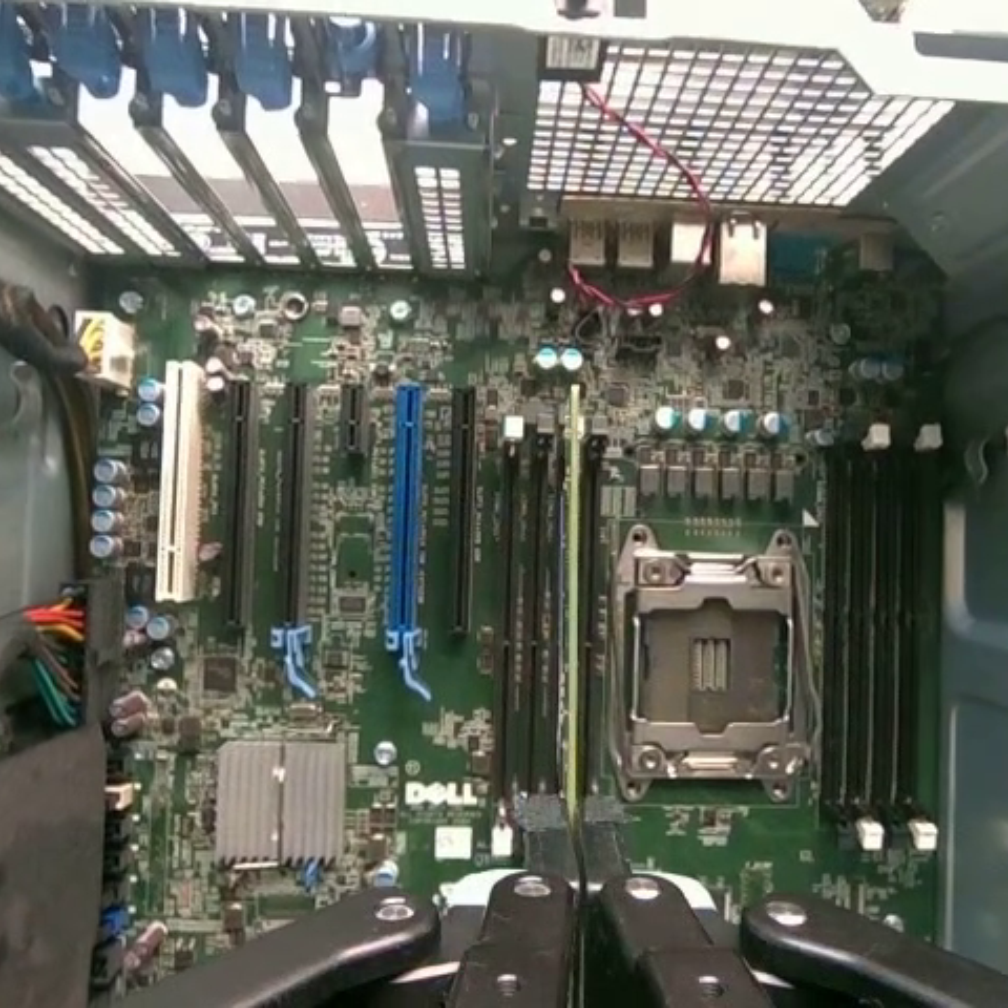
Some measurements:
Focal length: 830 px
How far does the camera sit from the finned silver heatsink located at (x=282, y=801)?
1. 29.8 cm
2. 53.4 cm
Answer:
1
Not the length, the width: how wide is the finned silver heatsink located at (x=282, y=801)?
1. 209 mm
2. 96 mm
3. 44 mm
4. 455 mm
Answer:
3
